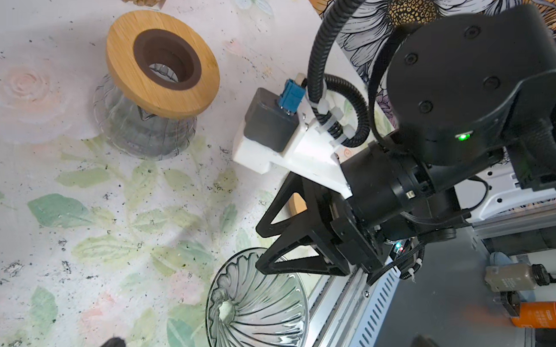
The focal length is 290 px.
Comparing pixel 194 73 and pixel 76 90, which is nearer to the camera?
pixel 194 73

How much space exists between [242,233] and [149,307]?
0.436 ft

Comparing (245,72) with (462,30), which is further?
(245,72)

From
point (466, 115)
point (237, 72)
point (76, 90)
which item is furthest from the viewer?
point (237, 72)

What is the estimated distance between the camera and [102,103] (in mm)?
297

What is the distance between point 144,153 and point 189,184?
0.06 metres

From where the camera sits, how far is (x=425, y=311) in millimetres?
525

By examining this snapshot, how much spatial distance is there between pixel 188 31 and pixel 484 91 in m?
0.26

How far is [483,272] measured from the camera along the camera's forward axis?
69.2cm

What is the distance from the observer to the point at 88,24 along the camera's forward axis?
0.35 metres

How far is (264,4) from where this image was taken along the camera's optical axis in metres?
0.57

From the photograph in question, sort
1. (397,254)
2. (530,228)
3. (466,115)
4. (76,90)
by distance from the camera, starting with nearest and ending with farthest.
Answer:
(466,115), (76,90), (397,254), (530,228)

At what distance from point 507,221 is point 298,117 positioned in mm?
747

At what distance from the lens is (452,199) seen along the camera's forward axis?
0.41 meters

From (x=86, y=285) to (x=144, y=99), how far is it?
17.0 centimetres

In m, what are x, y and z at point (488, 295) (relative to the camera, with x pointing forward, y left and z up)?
(0.668, -0.484, -0.265)

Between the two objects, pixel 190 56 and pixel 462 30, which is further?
pixel 190 56

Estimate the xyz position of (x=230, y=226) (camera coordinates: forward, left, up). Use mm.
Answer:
(365, 62, -64)

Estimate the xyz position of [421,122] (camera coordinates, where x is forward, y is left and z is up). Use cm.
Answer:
(14.7, -7.1, 2.3)

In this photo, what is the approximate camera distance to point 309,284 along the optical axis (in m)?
0.40

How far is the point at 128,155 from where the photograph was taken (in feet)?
1.07

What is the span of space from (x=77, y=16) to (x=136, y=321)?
0.34m

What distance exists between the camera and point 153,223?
31.3 centimetres
